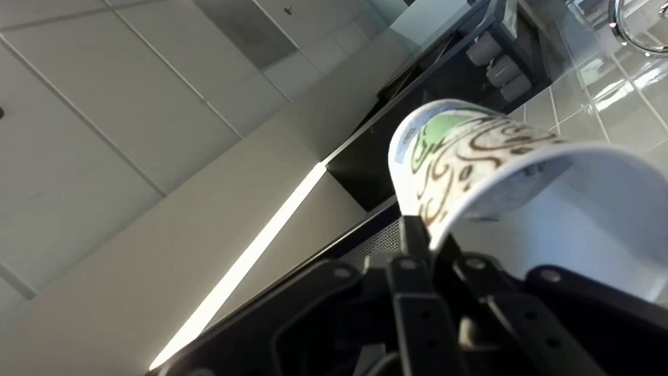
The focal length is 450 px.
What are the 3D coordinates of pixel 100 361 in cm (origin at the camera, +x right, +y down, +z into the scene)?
(-50.0, 37.2, 96.5)

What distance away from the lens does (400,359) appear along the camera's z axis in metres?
0.086

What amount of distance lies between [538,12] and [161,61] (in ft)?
6.993

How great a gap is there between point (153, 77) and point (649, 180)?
6.376 feet

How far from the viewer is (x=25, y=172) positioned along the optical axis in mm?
1267

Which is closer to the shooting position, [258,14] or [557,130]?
[557,130]

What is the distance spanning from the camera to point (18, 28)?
5.172ft

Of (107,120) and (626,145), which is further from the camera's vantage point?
(107,120)

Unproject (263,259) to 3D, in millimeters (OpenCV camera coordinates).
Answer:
(-216, 216, 1374)

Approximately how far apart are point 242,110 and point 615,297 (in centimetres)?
204.4

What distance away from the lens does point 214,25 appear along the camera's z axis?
235.3 cm

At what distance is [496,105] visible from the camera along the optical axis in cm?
170.1

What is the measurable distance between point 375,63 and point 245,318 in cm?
296.6

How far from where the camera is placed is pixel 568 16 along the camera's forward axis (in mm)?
2495

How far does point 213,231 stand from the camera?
1346mm

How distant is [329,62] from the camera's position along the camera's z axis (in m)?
2.937

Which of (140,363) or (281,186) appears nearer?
(140,363)
